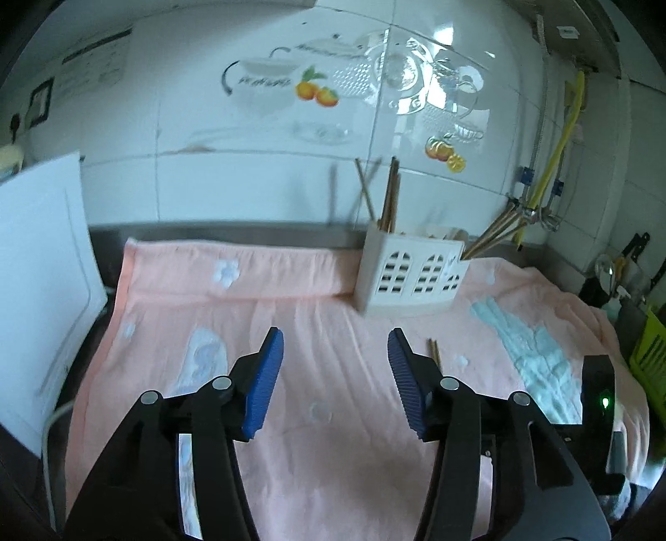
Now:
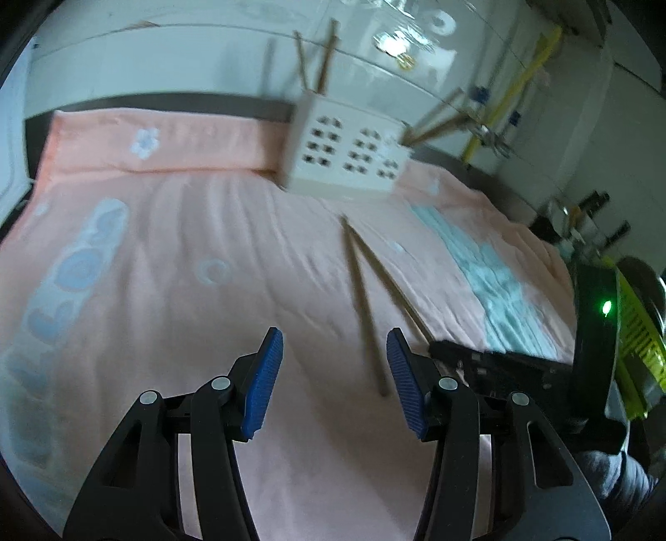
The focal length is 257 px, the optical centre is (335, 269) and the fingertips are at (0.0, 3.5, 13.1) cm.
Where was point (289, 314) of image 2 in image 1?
[380, 443]
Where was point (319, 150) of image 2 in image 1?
[392, 280]
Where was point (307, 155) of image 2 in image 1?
[382, 286]
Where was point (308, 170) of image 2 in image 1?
[383, 298]
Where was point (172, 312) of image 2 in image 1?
[290, 449]
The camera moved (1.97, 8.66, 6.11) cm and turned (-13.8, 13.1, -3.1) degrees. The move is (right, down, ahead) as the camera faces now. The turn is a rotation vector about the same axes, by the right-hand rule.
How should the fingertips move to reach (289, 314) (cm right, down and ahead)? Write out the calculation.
Same point in image 1: (380, 443)
Lens distortion: too large to triangulate
Estimated depth ≈ 19.4 cm
Right of the camera = (x - centre x) * depth / focal length = (289 - 335) * 19.4 / 257 = -3.5 cm
Down from the camera = (y - centre y) * depth / focal length = (314 - 269) * 19.4 / 257 = 3.4 cm
From the fingertips = (right, down, depth) - fingertips = (-3.5, 3.4, 19.4) - (0.0, 3.5, 13.1) = (-3.5, -0.1, 6.3) cm
Between the fingers? no
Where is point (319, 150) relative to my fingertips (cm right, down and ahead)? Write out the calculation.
Same point in image 1: (392, 280)
Lens distortion: too large to triangulate
Estimated depth ≈ 31.6 cm
Right of the camera ≈ -2.2 cm
Down from the camera ≈ -15.9 cm
From the fingertips = (right, down, depth) - fingertips = (-2.2, -15.9, 31.6) - (0.0, 3.5, 13.1) = (-2.2, -19.4, 18.5) cm
Between the fingers? no
